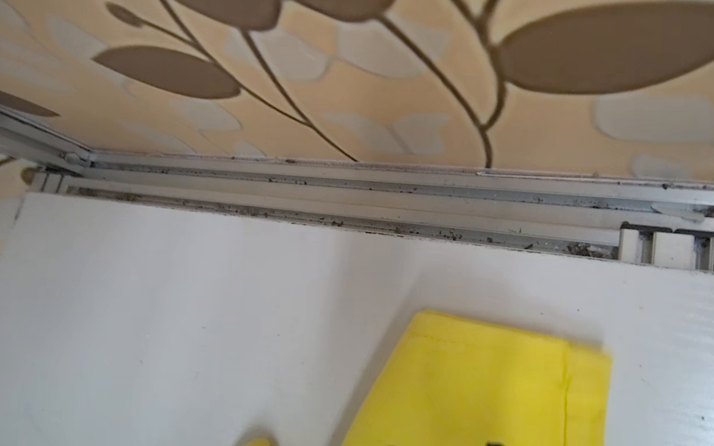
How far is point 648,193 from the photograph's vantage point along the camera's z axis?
0.741 ft

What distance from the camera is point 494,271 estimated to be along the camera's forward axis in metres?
0.237

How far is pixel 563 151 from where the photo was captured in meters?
0.239

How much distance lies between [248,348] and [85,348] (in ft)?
0.614

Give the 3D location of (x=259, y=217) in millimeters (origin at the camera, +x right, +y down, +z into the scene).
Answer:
(-76, -3, 348)

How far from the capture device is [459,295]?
0.244 metres

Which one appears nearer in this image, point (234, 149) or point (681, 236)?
point (681, 236)

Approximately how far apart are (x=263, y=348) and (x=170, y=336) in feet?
0.319

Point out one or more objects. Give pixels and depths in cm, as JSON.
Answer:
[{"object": "leg hem", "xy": [506, 347], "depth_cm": 21.2}]

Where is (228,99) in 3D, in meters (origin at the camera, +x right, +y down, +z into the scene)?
(-0.092, -0.085, 0.326)

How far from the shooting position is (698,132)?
183 millimetres

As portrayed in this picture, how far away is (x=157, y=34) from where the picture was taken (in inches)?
10.74

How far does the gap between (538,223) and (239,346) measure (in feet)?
0.783

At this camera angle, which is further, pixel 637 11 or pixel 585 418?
pixel 585 418

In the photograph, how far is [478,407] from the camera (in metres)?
0.212

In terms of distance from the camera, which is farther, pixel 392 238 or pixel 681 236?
pixel 392 238

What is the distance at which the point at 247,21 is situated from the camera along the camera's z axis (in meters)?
0.230

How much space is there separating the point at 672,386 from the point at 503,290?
10.2cm
